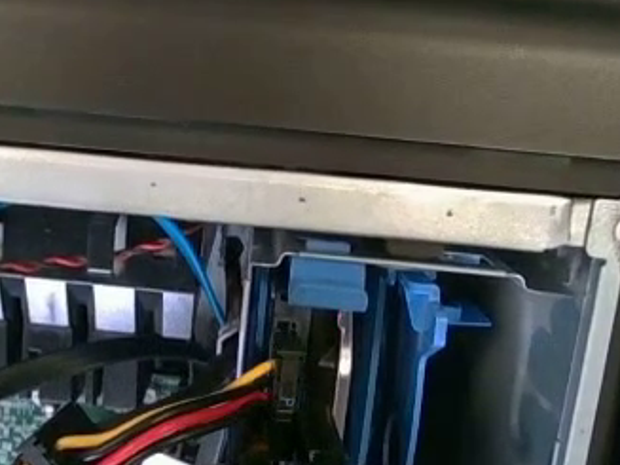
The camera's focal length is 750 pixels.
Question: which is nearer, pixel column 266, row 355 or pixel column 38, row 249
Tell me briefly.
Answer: It looks like pixel column 266, row 355 is nearer.

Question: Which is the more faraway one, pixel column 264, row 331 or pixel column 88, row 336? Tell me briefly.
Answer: Pixel column 88, row 336.

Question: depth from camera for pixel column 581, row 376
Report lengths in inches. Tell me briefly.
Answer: Approximately 6.0 inches.

